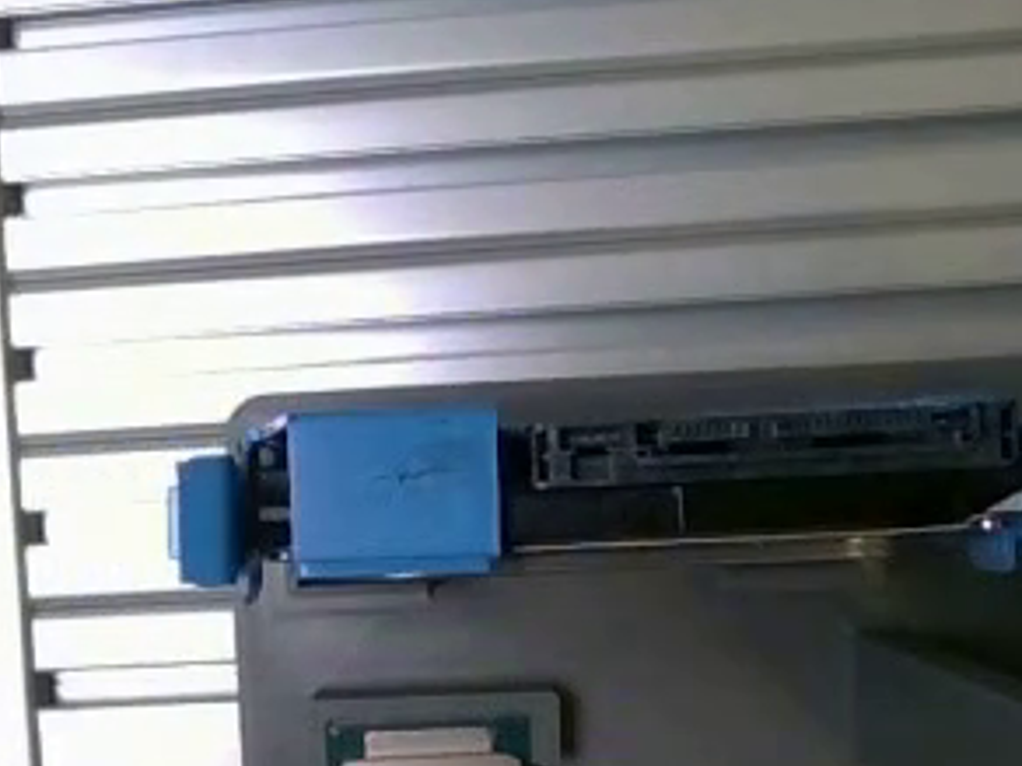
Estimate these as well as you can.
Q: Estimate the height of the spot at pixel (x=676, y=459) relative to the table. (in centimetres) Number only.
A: 16
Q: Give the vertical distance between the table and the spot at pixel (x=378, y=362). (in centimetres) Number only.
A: 0
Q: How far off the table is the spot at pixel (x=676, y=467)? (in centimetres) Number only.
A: 15
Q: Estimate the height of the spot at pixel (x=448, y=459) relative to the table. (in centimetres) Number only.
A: 16
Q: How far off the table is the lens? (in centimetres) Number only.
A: 33
